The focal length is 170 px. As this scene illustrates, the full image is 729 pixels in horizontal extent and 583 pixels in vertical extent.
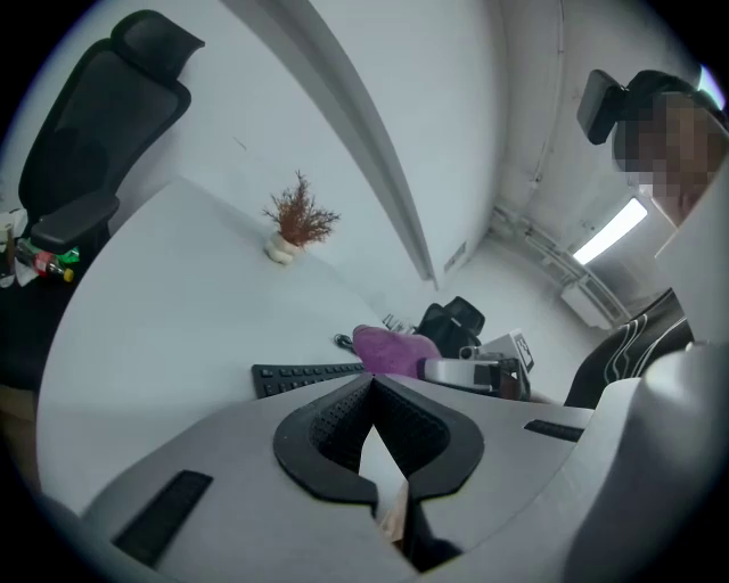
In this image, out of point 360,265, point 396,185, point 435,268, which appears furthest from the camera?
point 435,268

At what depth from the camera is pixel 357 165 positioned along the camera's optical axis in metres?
0.82

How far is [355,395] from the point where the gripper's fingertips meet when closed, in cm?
2.8

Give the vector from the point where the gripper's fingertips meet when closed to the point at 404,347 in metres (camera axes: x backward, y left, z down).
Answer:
(-0.057, -0.030, 0.004)

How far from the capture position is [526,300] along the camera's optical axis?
7.773 ft

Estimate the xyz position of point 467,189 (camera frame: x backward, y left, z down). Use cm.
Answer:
(-142.0, -99.7, -100.9)

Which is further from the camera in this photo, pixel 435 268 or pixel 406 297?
pixel 406 297

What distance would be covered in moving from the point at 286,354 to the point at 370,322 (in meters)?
0.53

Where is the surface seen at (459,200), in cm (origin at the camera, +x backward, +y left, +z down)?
(-146.6, -91.3, -89.1)

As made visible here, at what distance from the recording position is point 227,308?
232 mm

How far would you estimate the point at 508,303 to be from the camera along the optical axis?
2502 millimetres

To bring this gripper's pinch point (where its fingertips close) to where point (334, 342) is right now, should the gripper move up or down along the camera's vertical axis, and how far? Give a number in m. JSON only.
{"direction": "down", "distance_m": 0.072}

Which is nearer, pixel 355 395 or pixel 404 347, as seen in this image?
pixel 355 395

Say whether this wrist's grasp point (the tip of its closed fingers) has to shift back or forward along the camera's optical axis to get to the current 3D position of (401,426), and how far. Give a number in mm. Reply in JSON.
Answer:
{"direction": "back", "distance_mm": 37}

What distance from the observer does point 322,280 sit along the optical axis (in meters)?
0.74

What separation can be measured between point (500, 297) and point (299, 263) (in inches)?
128.11

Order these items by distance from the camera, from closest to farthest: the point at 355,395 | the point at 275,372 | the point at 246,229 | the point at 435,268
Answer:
the point at 355,395
the point at 275,372
the point at 246,229
the point at 435,268

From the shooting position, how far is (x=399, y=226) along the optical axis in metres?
1.40

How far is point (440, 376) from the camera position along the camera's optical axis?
14.1cm

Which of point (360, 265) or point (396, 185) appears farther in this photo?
point (360, 265)

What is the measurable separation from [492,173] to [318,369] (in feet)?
8.30

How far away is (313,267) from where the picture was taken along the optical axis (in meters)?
0.81

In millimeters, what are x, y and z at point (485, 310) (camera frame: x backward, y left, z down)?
(-2652, -2074, 336)

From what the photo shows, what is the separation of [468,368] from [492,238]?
12.263ft

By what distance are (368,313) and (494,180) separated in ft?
7.77

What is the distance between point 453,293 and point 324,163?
9.678 ft

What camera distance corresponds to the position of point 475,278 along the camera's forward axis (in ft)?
9.35
